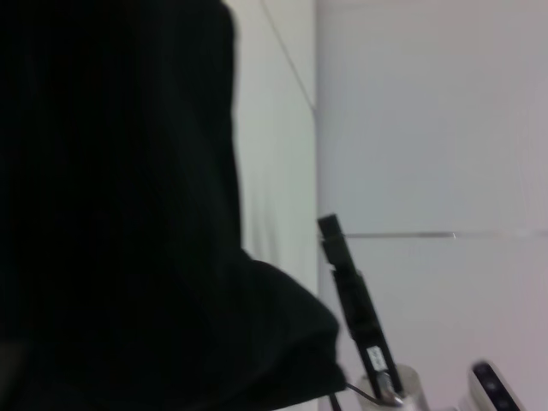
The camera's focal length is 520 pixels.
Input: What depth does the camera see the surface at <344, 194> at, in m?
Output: That's 0.817 m.
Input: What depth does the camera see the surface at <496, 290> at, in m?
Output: That's 0.744 m.
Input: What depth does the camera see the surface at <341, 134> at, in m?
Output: That's 0.830 m.
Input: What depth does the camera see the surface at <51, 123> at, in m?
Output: That's 0.198 m.
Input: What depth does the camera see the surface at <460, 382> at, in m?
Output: That's 0.743 m.
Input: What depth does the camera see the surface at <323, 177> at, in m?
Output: That's 0.827 m.
